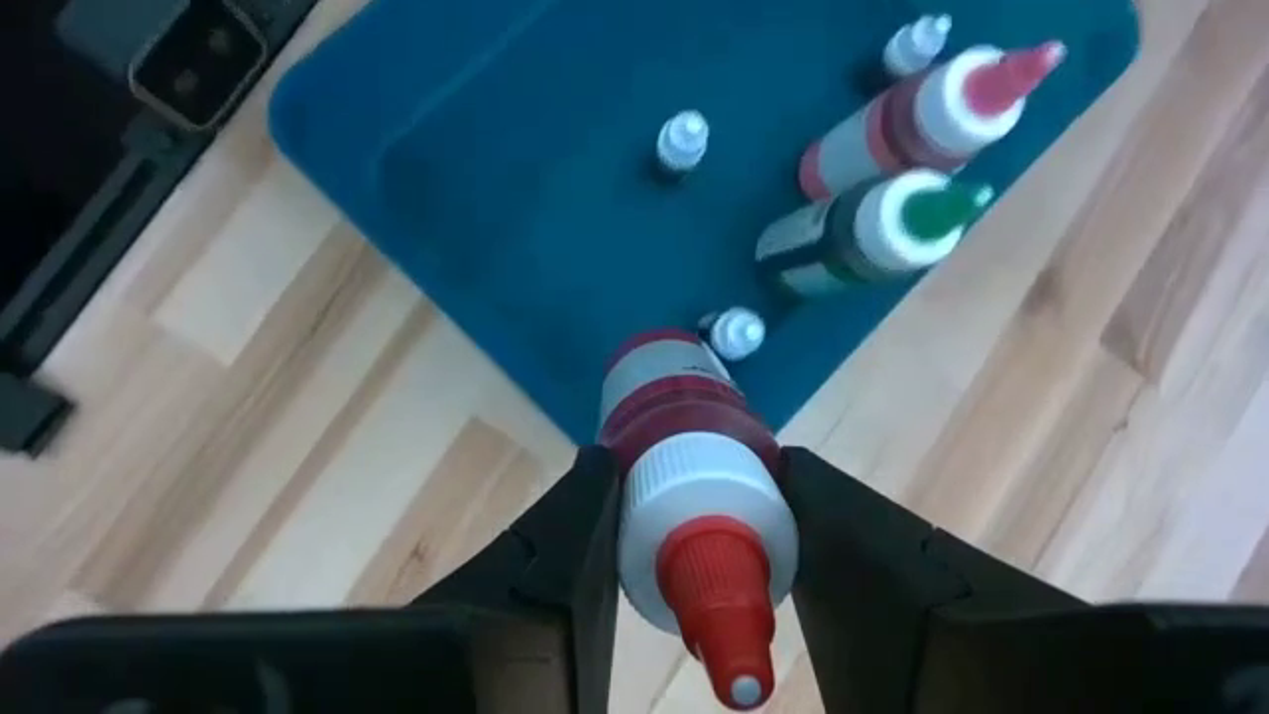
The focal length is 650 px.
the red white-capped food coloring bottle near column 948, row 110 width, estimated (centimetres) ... 3
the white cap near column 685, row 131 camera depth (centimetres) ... 23
